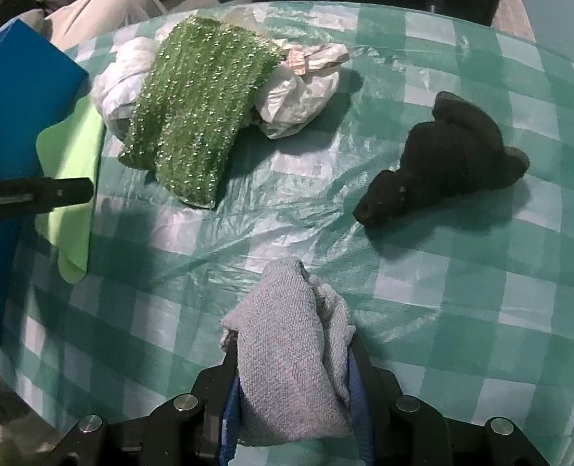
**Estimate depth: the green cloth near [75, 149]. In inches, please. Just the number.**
9.3

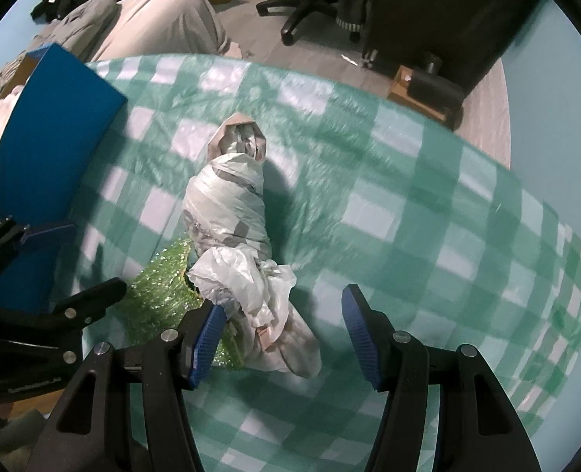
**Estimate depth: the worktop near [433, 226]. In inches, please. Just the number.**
5.5

